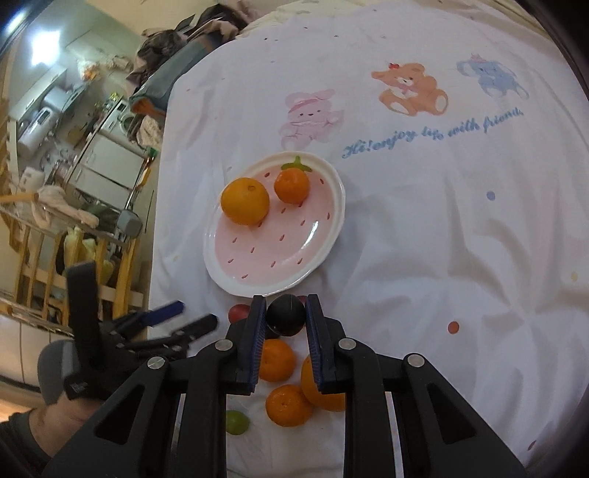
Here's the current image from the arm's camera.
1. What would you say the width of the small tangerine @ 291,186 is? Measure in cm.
My estimate is 4.4 centimeters.
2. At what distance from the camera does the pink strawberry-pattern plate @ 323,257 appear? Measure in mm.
Roughly 211 millimeters.
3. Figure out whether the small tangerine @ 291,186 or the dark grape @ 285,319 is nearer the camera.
The dark grape, by the look of it.
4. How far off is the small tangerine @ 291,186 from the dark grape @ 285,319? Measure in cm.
Roughly 17.9 centimeters in a straight line.
